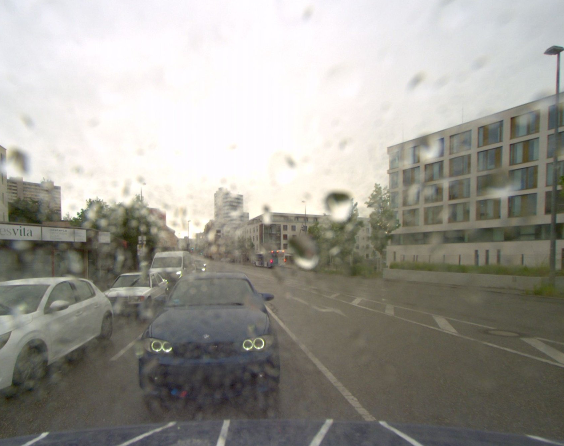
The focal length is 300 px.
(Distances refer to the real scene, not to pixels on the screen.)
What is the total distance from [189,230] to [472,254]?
1896 inches

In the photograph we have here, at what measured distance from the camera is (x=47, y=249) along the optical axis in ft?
55.2

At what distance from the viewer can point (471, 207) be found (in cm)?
4794

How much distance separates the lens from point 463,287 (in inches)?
700

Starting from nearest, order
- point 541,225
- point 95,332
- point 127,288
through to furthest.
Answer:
point 95,332 → point 127,288 → point 541,225

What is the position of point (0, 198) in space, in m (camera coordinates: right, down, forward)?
(-38.11, -3.70, 35.94)

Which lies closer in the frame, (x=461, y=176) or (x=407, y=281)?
(x=407, y=281)

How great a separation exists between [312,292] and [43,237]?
1580 cm

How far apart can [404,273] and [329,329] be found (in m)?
16.2

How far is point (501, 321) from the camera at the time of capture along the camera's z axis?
891 centimetres

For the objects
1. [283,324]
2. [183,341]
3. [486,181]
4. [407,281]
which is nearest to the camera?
[183,341]

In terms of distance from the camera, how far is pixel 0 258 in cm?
1449

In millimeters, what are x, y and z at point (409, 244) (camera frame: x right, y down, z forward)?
(19735, 3911, 53267)

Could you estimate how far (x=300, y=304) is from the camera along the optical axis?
38.6ft

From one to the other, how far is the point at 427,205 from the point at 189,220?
141ft

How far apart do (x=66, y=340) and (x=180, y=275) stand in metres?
12.3

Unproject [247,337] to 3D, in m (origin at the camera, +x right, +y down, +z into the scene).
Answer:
(-0.42, 1.37, 3.48)

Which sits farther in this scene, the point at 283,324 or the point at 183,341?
the point at 283,324

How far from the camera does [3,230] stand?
45.7 feet

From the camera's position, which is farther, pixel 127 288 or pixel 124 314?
pixel 127 288

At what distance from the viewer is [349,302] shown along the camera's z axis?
12.5 metres

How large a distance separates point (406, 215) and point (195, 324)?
54640 millimetres

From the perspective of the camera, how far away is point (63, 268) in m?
19.1
